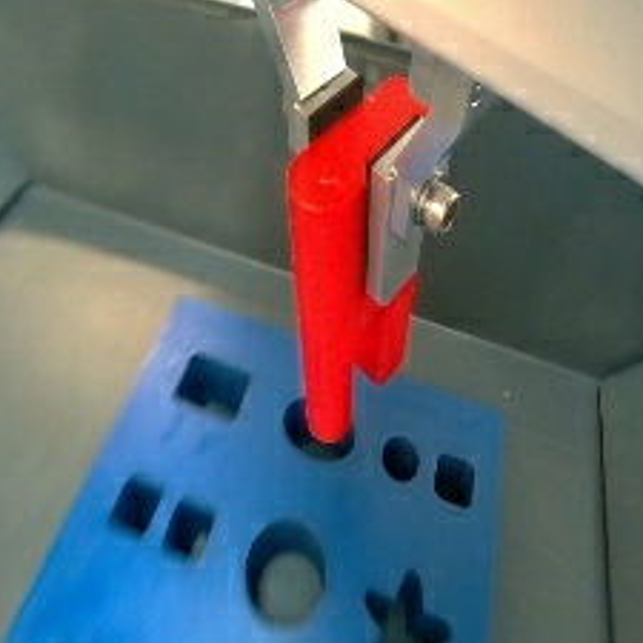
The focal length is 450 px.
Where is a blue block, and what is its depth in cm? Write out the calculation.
Position in the image: (210, 472)
Opposite edges: (75, 502), (495, 502)
Size in the image = 495 - 75 = 420 px
Real size ≈ 23.7 cm
Depth = focal length * real size / size in the image = 450 * 23.7 / 420 = 25.4 cm
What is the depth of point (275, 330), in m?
0.305
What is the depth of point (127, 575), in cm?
23.0
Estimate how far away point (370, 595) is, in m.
0.237
